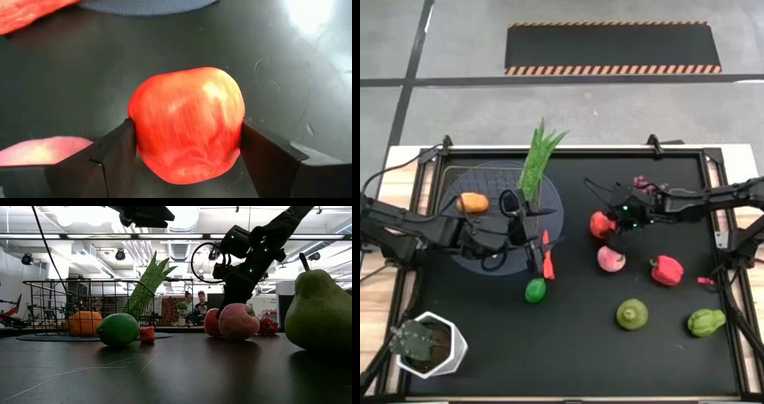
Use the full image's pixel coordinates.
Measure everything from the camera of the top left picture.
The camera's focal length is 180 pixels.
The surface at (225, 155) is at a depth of 9.4 cm.
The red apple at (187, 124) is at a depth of 8.8 cm.
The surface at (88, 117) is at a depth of 15.9 cm.
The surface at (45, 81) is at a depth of 16.9 cm.
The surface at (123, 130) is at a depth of 8.7 cm.
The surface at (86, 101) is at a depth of 16.3 cm.
